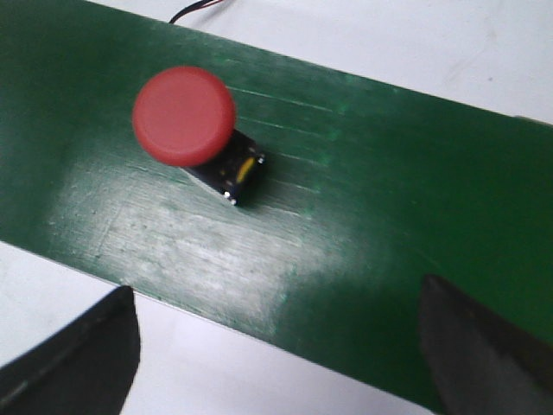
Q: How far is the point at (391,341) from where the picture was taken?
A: approx. 8.0 in
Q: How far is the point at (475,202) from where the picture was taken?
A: approx. 8.3 in
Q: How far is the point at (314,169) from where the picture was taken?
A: approx. 8.7 in
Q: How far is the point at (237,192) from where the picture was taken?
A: approx. 7.5 in
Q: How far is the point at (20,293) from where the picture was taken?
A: approx. 11.7 in
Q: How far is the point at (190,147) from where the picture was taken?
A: approx. 5.6 in
